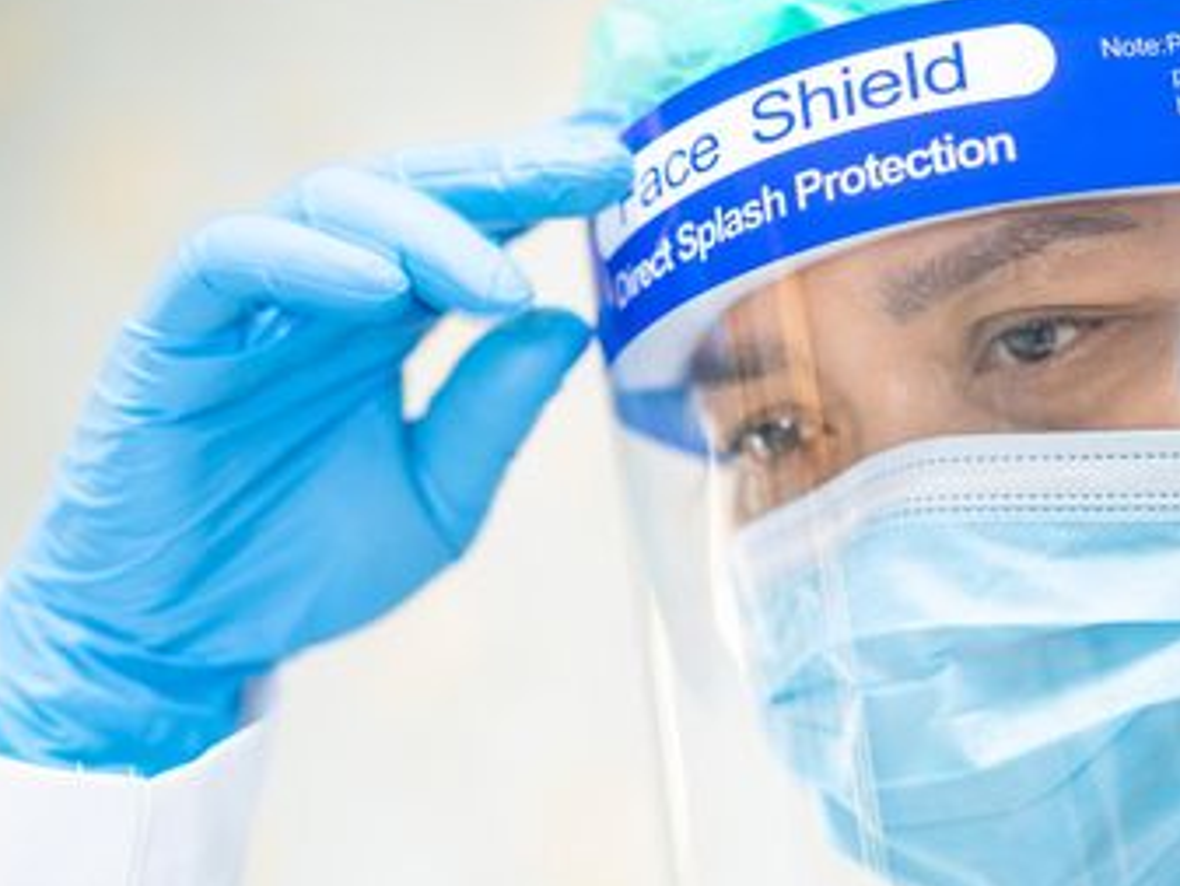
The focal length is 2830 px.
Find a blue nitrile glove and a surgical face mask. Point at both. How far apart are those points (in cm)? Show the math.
Blue nitrile glove: pixel (278, 453), depth ≈ 59.7 cm
Surgical face mask: pixel (1073, 677), depth ≈ 49.6 cm
Offset across the image ≈ 16.4 cm
Depth offset = 59.7 - 49.6 = 10.1 cm
Total distance = √(offset across the image² + depth offset²) = √(16.4² + 10.1²) = 19.3 cm
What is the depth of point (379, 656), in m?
0.760
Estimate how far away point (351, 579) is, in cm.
60.8
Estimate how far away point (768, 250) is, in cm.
50.9
